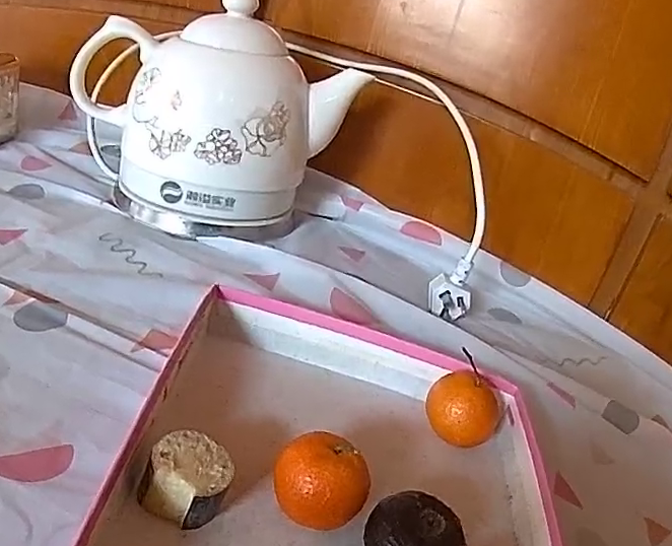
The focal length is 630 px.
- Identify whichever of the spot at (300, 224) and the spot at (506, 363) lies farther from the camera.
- the spot at (300, 224)
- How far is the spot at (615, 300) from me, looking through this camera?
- 55.5 cm
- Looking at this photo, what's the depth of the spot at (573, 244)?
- 55.5 cm
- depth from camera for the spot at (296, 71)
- 48.1 cm
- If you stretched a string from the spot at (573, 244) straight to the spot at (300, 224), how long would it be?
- 24.9 cm
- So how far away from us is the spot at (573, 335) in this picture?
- 53.2 cm
